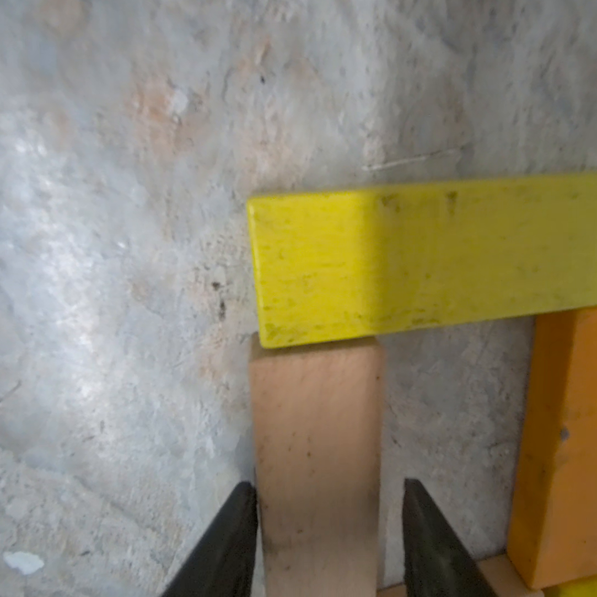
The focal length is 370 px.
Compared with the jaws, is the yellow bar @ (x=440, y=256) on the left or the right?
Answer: right
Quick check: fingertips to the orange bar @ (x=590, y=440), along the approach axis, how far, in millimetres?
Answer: 13 mm
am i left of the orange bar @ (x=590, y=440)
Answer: yes
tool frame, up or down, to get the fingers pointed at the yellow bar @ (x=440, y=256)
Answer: up
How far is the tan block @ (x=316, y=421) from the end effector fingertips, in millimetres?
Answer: 29 mm
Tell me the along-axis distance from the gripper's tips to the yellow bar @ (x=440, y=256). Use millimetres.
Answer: 13 mm
